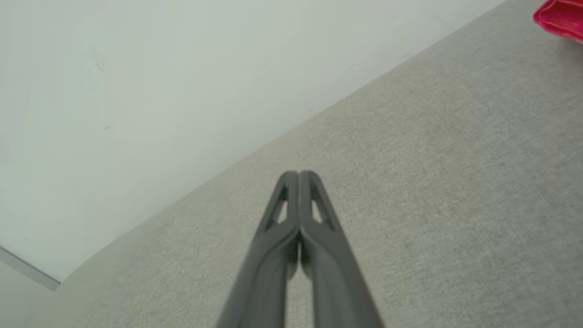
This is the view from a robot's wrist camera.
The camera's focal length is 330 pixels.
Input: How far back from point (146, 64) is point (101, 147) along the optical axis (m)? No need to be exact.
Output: 0.11 m
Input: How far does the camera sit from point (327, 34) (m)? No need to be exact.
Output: 0.57 m
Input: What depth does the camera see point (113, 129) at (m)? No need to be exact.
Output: 0.70 m
